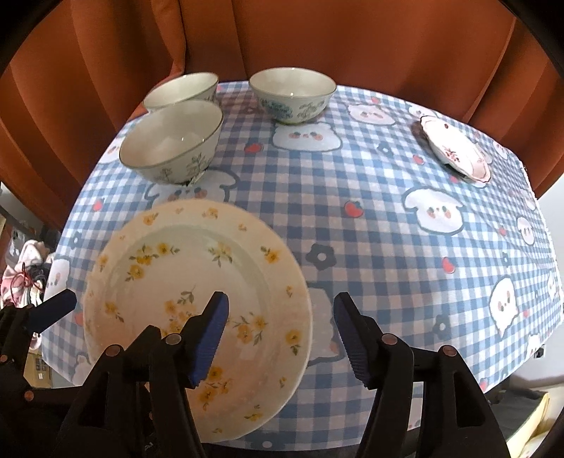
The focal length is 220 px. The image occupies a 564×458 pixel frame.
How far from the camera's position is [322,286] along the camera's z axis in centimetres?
19.7

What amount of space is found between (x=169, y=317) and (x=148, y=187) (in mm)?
178

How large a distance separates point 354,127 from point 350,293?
27.3cm

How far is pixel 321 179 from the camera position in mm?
254

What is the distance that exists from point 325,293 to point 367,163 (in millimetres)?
190

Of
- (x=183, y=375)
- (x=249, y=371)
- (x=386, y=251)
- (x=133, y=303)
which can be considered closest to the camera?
(x=183, y=375)

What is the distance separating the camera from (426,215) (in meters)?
0.238

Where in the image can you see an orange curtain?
[317, 41]

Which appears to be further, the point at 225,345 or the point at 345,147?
the point at 345,147

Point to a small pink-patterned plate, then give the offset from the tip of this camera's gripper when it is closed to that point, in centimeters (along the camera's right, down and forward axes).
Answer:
(456, 149), offset (36.0, -22.5, 17.8)

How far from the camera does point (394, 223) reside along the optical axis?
0.231 meters

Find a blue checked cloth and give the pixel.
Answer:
(388, 217)

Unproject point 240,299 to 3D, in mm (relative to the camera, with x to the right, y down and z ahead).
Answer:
(-32, 46, 167)

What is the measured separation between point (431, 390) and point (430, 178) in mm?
322

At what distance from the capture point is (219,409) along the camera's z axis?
4.54 inches

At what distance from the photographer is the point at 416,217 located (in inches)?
9.28

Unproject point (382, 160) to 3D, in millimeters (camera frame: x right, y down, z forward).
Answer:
(147, -118, 274)

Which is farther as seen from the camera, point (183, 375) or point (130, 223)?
point (130, 223)

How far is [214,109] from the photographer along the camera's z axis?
0.208m

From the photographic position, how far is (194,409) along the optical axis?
11.7 cm
